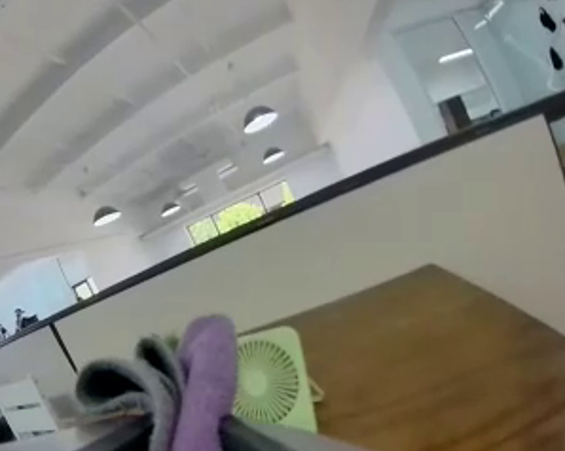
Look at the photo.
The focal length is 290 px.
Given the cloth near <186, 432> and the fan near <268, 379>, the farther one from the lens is the fan.
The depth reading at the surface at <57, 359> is 80.4 centimetres.
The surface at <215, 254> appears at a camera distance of 76.8 centimetres.
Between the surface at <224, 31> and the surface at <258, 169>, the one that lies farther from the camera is the surface at <258, 169>.
